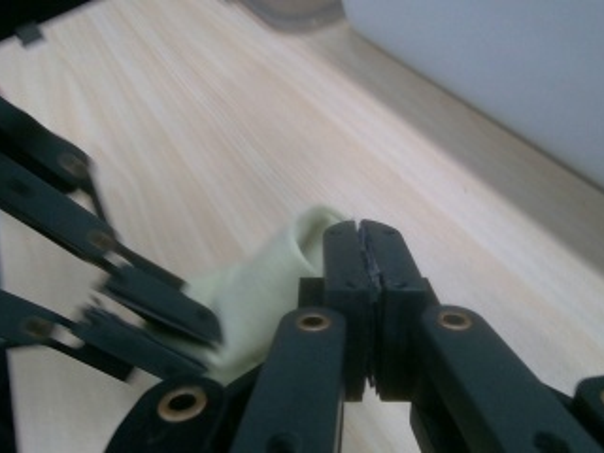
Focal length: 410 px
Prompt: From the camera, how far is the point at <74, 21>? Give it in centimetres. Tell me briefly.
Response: Roughly 38.2 centimetres from the viewpoint.

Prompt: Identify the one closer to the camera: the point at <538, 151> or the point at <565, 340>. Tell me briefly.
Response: The point at <565, 340> is nearer the lens.

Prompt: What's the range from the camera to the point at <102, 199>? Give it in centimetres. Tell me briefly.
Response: Looks like 23.1 centimetres.

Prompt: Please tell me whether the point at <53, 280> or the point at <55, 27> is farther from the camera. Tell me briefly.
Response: The point at <55, 27>, by depth.

